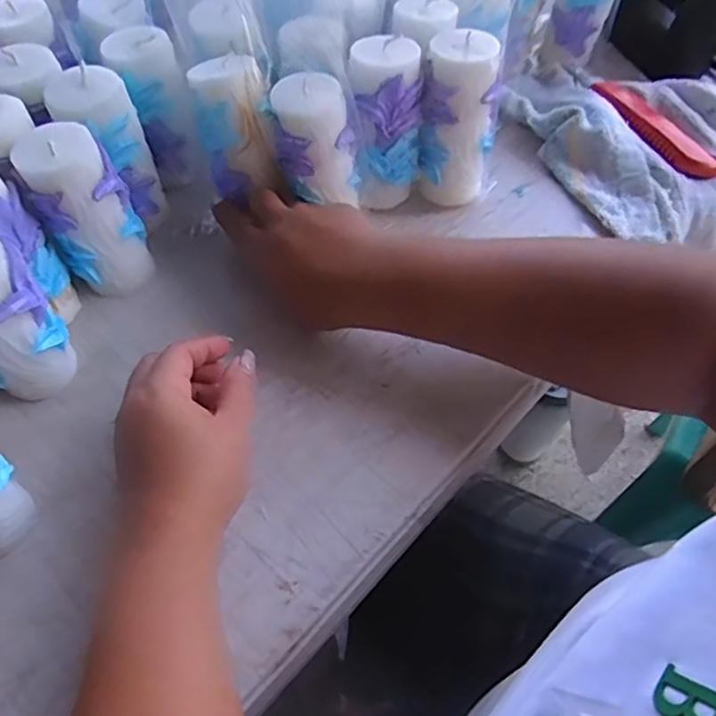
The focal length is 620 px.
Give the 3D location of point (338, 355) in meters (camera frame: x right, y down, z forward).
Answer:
(-0.012, -0.001, 0.398)

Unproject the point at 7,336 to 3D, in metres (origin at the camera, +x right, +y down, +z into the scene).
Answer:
(-0.190, -0.012, 0.337)

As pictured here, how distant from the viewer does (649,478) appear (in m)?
0.687

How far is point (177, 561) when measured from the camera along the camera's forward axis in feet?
0.911

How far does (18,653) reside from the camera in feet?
1.010

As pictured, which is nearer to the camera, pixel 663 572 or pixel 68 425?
pixel 663 572

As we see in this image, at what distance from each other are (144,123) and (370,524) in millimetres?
316

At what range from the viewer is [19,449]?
0.366 meters

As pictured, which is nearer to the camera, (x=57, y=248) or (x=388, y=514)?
(x=388, y=514)

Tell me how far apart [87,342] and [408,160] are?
10.09 inches

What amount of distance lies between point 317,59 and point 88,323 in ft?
0.771

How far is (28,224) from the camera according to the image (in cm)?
36.6

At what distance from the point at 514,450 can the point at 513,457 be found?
0.013 m

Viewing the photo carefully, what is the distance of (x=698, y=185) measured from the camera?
1.572 ft

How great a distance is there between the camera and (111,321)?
423mm

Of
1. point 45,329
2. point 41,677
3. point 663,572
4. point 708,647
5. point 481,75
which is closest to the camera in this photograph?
point 708,647

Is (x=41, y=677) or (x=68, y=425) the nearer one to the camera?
(x=41, y=677)

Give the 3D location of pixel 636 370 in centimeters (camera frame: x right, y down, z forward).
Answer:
(15.1, 0.7, 33.6)

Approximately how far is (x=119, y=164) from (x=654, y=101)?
1.388 feet

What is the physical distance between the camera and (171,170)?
1.494 ft

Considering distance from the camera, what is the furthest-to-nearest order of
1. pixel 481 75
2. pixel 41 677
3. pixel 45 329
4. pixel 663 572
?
pixel 481 75, pixel 45 329, pixel 41 677, pixel 663 572

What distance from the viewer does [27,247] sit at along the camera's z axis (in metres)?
0.366

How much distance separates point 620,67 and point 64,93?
0.500 metres
